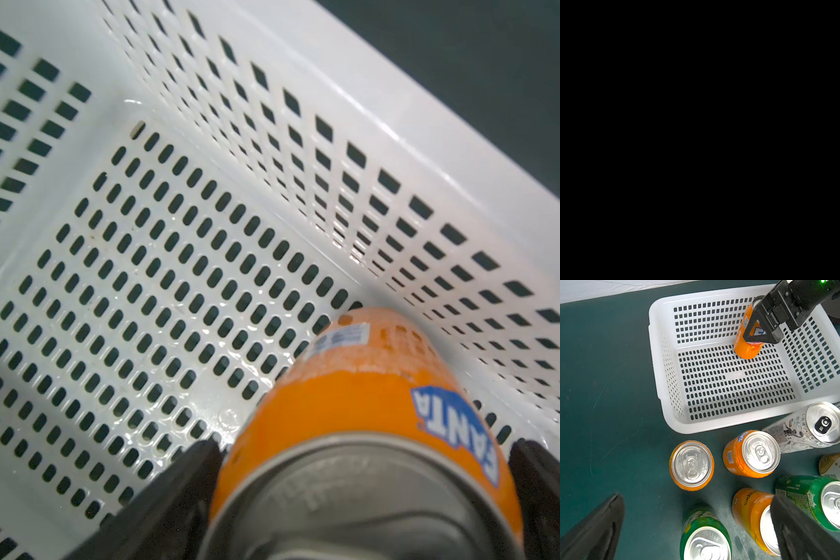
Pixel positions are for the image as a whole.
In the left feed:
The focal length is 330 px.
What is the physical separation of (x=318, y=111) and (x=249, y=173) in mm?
88

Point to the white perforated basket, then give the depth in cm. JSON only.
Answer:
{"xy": [438, 153], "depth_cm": 6.2}

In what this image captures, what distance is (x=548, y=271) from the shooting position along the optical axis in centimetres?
5.8

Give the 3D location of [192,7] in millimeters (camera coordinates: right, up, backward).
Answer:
(-20, 62, -86)

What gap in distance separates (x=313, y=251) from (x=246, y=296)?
1.72 inches

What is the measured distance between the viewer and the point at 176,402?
19.6 cm

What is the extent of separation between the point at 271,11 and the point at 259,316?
13.4cm

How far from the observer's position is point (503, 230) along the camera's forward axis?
59 millimetres

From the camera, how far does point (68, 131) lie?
0.17 meters

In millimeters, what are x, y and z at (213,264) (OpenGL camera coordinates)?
(-32, 8, -186)

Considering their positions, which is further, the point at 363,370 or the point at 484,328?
the point at 484,328

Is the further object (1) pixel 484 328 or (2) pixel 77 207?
(2) pixel 77 207

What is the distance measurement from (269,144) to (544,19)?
171mm

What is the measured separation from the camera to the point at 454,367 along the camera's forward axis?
150 mm

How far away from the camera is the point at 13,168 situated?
0.17 m

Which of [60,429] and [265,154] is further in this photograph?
[60,429]

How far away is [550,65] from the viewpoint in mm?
147

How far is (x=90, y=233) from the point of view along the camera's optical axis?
0.20 meters
